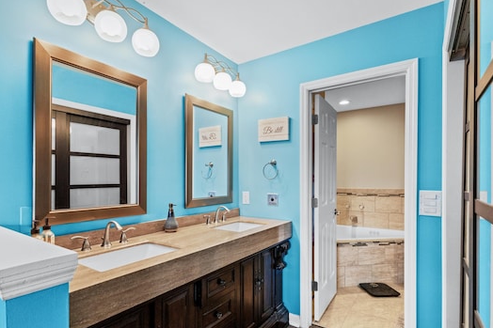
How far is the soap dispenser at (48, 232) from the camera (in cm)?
127.6
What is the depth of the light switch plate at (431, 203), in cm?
184.0
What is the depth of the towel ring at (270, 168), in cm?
252.2
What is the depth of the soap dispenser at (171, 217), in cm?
190.5
